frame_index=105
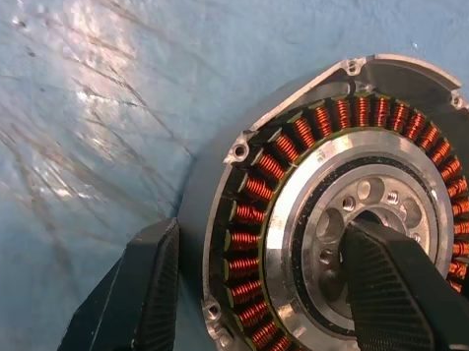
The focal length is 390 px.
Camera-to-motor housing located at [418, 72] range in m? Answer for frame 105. About 0.112 metres
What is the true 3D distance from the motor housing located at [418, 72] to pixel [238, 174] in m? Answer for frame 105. About 0.060 metres
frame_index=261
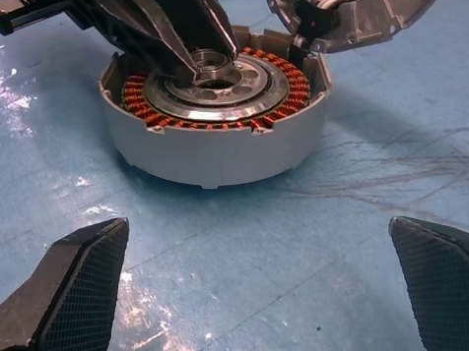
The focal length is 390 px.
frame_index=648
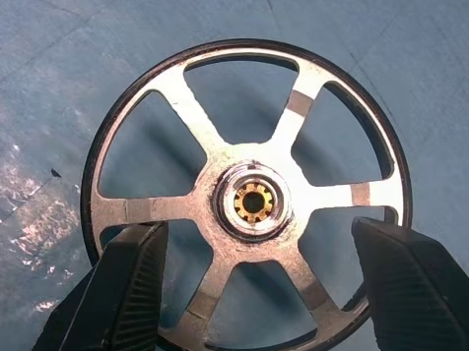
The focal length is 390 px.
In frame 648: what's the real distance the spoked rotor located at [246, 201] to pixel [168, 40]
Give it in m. About 0.079 metres
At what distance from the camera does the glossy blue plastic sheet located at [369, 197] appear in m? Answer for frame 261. About 0.155 metres
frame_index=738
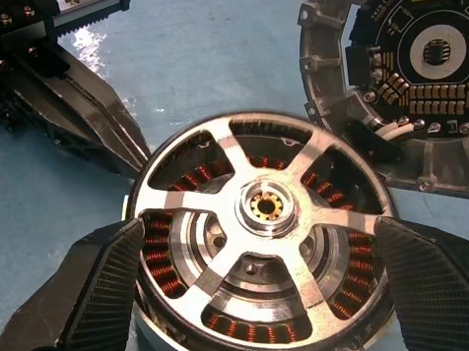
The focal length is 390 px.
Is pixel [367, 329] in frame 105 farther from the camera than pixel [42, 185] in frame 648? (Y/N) N
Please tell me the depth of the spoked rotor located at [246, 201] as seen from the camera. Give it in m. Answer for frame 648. About 0.099 metres
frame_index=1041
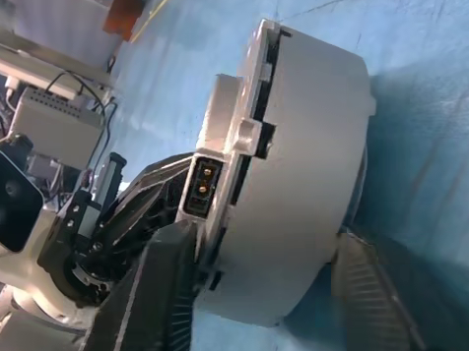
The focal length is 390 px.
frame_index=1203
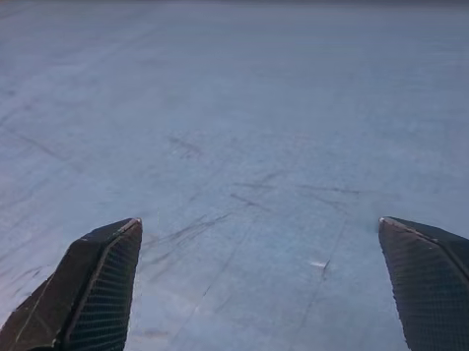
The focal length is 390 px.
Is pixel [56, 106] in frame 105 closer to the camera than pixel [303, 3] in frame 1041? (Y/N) Y
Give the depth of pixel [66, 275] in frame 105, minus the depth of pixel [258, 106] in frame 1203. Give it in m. -0.167 metres
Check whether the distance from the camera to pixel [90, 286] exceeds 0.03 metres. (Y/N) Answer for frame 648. Y
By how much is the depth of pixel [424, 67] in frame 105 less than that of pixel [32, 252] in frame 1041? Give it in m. 0.066 metres
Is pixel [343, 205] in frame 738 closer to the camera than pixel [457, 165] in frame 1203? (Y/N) Y
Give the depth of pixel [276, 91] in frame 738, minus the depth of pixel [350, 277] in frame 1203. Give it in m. 0.075 metres
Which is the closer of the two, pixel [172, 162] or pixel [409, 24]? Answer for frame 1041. Pixel [409, 24]
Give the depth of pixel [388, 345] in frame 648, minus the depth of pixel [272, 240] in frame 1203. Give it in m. -0.088 metres
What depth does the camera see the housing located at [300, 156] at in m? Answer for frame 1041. About 0.089 metres
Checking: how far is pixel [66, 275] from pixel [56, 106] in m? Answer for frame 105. About 0.045 metres
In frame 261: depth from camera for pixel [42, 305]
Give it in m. About 0.062 metres
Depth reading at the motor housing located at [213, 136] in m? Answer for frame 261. About 0.131 metres
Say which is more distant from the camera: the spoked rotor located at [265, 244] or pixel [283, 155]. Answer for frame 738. Pixel [283, 155]
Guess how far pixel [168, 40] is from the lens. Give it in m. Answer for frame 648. About 0.146 metres
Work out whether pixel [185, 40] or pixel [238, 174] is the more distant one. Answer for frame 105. Pixel [185, 40]
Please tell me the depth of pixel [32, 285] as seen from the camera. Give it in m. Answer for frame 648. About 0.107 metres
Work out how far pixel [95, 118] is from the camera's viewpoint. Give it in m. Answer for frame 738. About 0.149 metres
